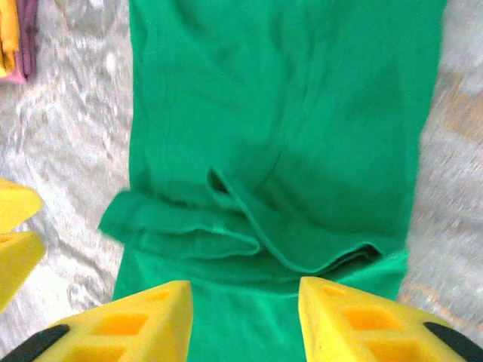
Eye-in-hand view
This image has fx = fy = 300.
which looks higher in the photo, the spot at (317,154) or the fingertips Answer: The spot at (317,154)
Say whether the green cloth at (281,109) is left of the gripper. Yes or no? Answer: No
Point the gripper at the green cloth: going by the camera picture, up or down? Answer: Up
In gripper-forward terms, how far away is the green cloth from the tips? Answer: 4.7 in
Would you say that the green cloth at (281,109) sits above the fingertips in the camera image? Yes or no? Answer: Yes
